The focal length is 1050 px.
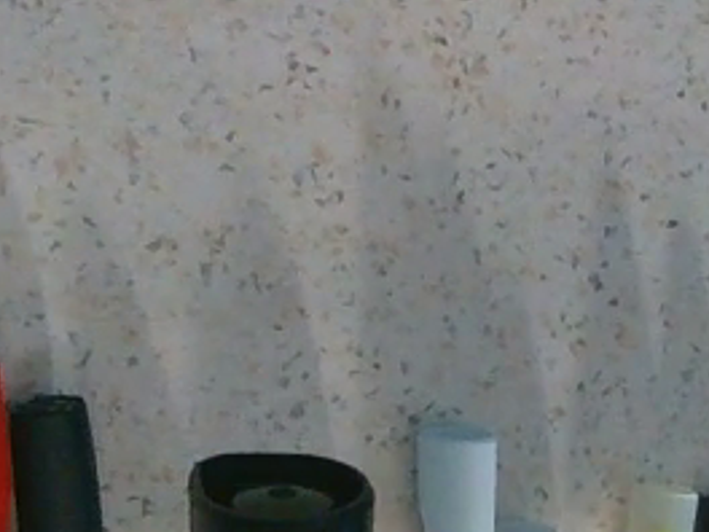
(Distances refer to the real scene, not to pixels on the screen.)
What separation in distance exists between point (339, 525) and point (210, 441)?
0.130m

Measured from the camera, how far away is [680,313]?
271mm

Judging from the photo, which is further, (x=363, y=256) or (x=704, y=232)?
(x=704, y=232)

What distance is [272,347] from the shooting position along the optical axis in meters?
0.214

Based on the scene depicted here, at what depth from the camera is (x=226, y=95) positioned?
8.08 inches

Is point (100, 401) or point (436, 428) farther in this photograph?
point (436, 428)

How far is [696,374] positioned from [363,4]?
131mm

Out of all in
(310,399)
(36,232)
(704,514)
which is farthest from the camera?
(704,514)

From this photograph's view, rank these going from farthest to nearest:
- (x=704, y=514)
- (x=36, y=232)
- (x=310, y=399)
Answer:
(x=704, y=514), (x=310, y=399), (x=36, y=232)

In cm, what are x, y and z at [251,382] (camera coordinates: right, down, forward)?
(-2.1, 2.4, 21.2)

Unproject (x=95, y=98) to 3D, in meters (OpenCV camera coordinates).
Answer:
(-0.048, -0.031, 0.192)

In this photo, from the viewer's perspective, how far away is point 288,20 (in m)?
0.211

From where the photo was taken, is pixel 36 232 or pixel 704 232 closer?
pixel 36 232

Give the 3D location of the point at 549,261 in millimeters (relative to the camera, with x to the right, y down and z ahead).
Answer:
(45, -1, 249)

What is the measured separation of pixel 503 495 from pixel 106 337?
0.340ft

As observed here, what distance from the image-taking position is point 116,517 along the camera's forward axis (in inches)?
7.83

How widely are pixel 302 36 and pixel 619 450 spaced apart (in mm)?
130

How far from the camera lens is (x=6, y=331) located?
7.33 inches

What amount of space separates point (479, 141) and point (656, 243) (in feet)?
0.195

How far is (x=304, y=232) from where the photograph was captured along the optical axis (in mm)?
216

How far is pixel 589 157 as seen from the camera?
253mm

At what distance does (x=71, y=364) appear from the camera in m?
0.193
